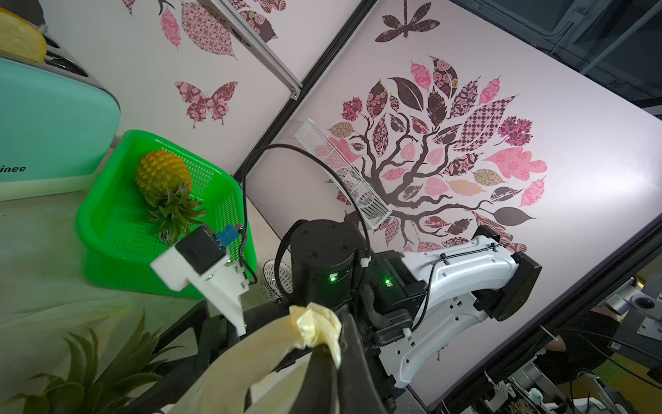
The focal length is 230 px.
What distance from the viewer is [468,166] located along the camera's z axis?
0.70 meters

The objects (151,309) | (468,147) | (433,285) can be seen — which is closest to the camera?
(433,285)

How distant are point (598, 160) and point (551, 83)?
0.23m

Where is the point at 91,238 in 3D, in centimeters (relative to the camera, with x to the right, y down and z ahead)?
(-29.8, 4.7, 28.5)

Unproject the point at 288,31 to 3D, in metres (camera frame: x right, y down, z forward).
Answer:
(-0.143, -0.492, 0.730)

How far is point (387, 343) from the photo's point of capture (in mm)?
242

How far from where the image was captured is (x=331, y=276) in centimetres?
19.8

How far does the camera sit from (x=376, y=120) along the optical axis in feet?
2.67

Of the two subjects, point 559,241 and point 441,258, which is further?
point 559,241

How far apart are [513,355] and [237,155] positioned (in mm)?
1069

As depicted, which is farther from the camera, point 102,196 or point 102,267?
point 102,196

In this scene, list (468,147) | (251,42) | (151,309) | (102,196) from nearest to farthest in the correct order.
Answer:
(102,196) < (151,309) < (251,42) < (468,147)

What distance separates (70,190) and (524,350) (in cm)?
103.9

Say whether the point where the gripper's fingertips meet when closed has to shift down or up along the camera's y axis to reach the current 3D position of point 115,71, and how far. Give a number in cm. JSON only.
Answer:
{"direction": "up", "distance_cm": 31.4}

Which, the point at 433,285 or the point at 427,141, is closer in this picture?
the point at 433,285

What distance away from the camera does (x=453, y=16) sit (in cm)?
74.7

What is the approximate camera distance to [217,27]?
1.951ft

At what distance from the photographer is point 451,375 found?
26.76 inches

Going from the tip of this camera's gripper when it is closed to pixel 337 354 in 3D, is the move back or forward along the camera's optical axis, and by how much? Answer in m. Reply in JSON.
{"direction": "back", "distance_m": 0.023}

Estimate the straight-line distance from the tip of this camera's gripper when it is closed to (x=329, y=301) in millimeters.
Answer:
122

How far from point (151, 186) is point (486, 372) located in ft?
3.05

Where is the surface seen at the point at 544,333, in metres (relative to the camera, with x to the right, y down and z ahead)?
(0.532, 0.321, 0.584)

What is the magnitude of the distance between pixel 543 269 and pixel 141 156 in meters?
1.04

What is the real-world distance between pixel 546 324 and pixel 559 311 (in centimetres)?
4.4

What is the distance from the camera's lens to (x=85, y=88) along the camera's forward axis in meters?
0.33

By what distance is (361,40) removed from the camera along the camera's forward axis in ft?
2.81

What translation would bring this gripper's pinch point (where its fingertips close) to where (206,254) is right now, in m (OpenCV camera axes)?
(-0.105, -0.007, 0.096)
